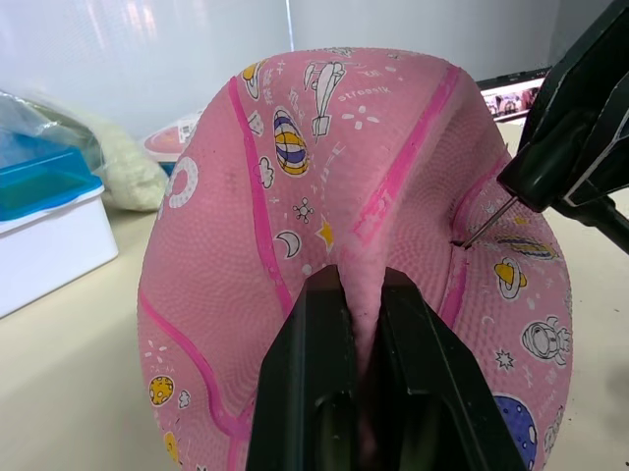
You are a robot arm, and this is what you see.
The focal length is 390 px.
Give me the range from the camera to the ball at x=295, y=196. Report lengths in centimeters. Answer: 11.3
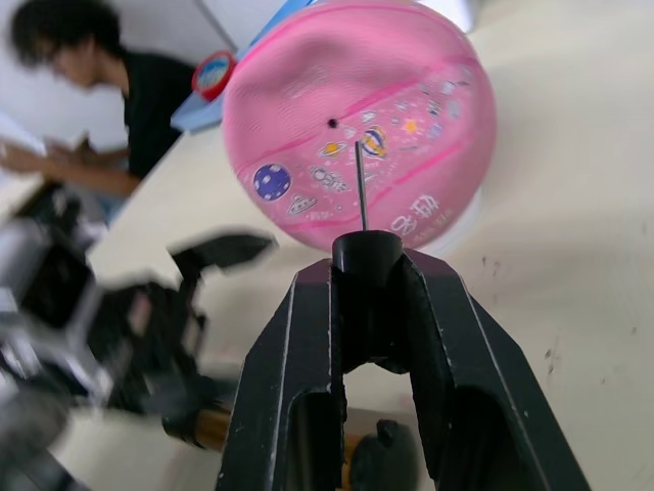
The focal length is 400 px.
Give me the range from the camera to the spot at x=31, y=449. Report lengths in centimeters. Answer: 23.5
